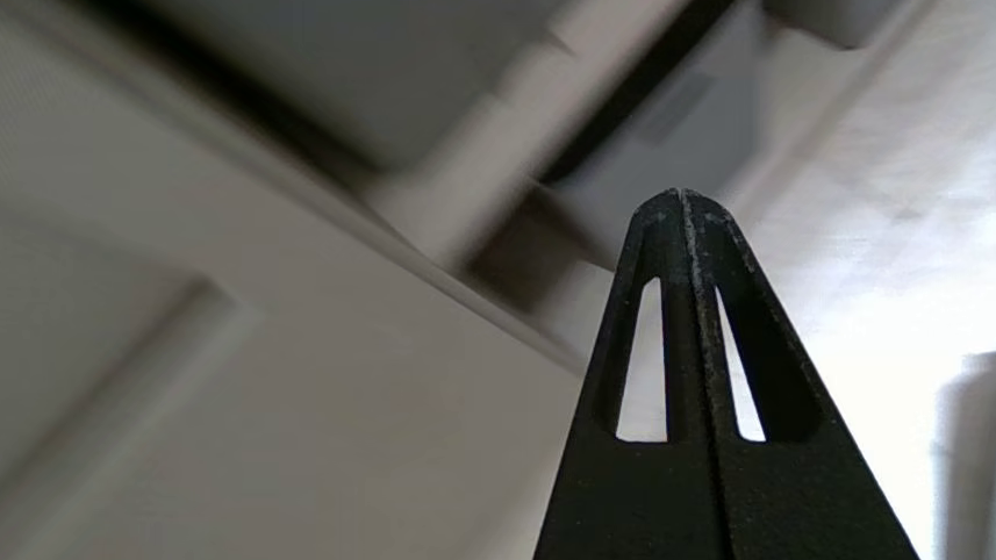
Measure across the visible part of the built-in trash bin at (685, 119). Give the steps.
Real span: about 24.6 cm
Endpoints: (586, 236), (762, 30)
Span in the image = sqrt((762 - 586)^2 + (236 - 30)^2) = 271 px
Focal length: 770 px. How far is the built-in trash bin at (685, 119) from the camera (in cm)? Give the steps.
Distance = focal length * real span / span in the image = 770 * 24.6 / 271 = 69.9 cm
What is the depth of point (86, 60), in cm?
25.4
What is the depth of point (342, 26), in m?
0.389
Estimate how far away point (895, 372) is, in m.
0.822
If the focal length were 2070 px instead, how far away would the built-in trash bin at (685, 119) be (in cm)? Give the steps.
Distance = focal length * real span / span in the image = 2070 * 24.6 / 271 = 187.9 cm
